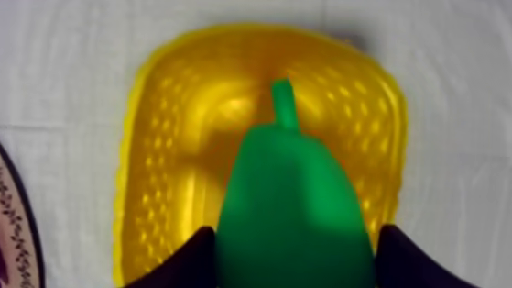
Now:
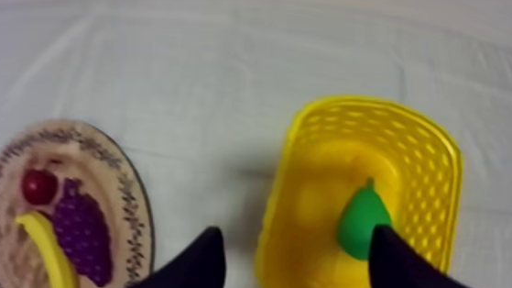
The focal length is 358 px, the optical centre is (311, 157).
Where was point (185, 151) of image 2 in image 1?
[51, 117]
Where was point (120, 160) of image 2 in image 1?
out of view
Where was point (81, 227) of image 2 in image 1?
out of view
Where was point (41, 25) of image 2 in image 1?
out of view
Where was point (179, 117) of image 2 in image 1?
[40, 74]
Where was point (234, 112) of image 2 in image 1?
[100, 55]
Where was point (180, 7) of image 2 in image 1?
out of view
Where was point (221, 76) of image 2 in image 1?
[83, 11]
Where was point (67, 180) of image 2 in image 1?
out of view
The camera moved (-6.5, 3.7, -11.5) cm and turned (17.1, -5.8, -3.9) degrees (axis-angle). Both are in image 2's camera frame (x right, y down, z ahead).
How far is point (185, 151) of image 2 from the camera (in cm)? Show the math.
In image 1: (51, 117)
Lens distortion: too large to triangulate
Depth ≈ 40.7 cm
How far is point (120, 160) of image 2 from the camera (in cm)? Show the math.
In image 1: out of view, so can't triangulate
Depth ≈ 38.3 cm
